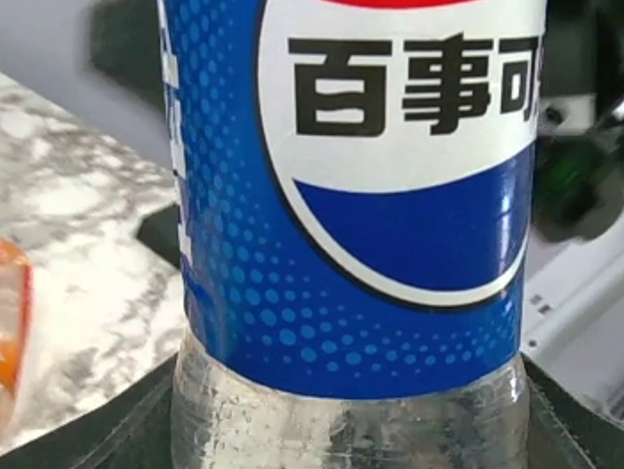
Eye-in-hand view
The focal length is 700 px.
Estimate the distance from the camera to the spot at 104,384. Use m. Estimated at 0.546 metres.
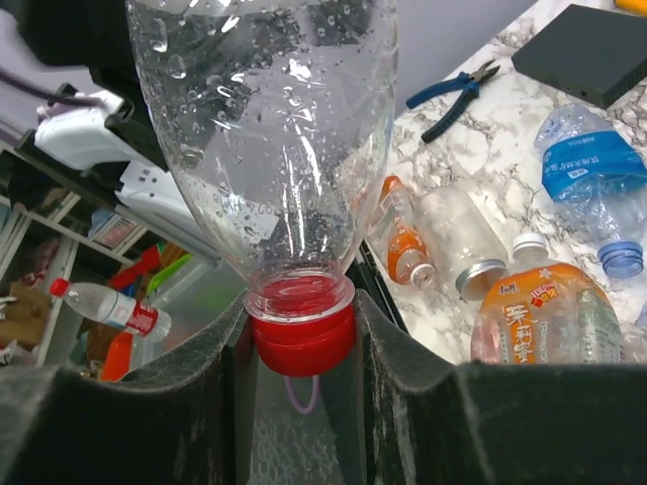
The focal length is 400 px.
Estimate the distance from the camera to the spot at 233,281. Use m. Estimated at 0.766 metres.
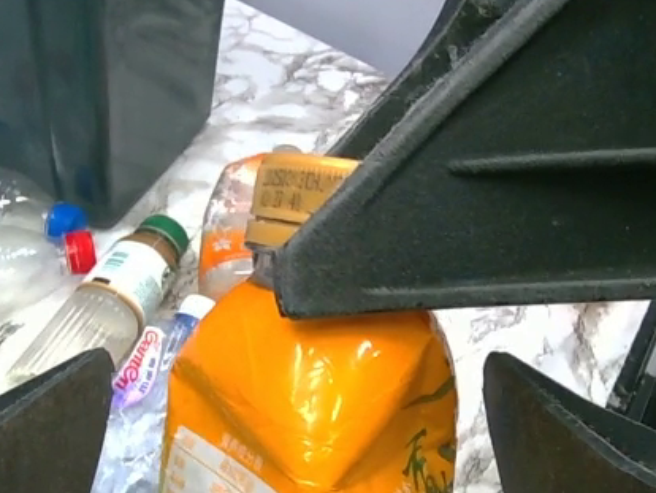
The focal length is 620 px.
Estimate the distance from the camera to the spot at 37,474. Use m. Estimated at 0.107 metres.
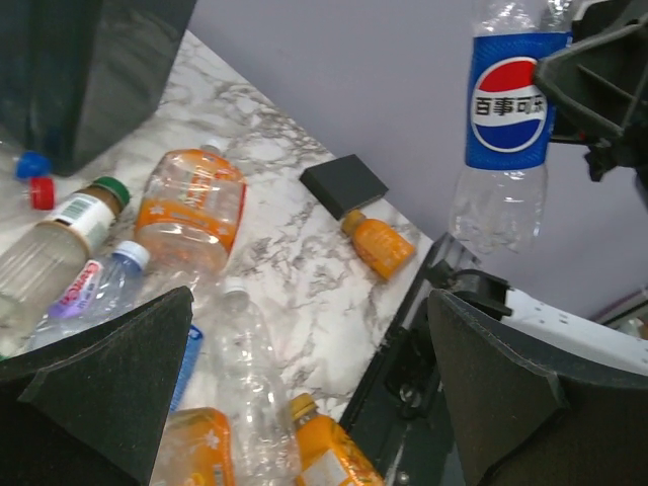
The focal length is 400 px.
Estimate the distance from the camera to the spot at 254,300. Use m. Estimated at 0.474 metres.
